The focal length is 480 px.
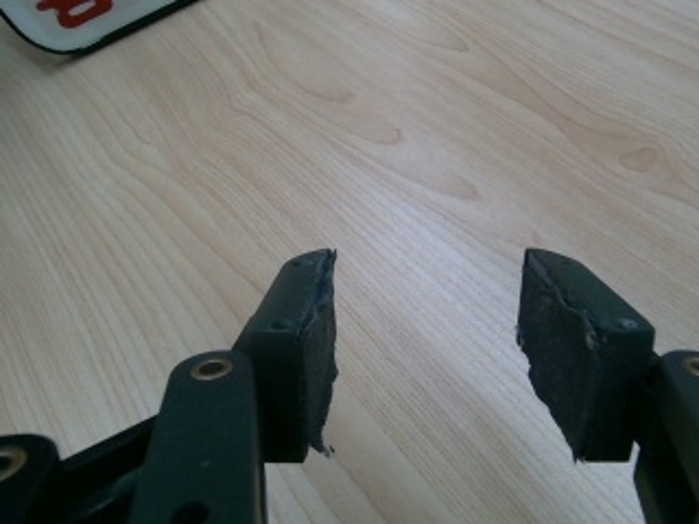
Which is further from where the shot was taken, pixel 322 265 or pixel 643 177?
pixel 643 177

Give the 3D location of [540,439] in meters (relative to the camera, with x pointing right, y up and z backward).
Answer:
(0.064, -0.060, -0.153)

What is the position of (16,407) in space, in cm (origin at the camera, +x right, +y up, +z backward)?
(-14.5, -6.4, -21.9)

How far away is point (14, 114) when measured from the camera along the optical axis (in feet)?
1.06

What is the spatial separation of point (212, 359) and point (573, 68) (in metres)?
0.22

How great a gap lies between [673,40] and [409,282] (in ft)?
0.56

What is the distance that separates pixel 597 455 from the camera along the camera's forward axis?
73 millimetres

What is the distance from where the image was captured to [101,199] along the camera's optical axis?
26.5 cm

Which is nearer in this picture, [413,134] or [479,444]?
[479,444]

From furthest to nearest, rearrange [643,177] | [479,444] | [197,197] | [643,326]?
[197,197]
[643,177]
[479,444]
[643,326]

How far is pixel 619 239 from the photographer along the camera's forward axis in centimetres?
17.6

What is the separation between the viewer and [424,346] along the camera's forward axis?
179 mm

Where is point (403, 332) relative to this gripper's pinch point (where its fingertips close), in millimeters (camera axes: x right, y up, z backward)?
(3, -21, -73)

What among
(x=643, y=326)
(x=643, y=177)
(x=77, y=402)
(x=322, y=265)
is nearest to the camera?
(x=643, y=326)

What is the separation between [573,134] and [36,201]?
284mm

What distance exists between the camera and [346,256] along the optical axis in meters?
0.21

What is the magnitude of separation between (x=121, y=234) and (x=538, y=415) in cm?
21.2

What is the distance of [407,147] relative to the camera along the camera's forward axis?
0.734ft

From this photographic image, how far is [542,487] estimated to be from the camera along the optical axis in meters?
0.15

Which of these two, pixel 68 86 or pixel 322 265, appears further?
pixel 68 86

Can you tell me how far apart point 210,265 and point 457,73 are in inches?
6.04

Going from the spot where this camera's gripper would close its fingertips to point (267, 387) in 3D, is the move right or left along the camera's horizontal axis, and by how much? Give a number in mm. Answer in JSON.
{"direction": "left", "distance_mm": 31}

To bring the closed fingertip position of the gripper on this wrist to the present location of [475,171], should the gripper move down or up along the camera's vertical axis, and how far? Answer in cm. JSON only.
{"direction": "up", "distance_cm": 4.7}

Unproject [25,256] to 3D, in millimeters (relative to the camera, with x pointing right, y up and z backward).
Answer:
(-168, 3, -261)

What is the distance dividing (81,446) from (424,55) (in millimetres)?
241

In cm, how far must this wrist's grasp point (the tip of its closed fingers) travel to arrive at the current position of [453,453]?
7.8

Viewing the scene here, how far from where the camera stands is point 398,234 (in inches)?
8.03
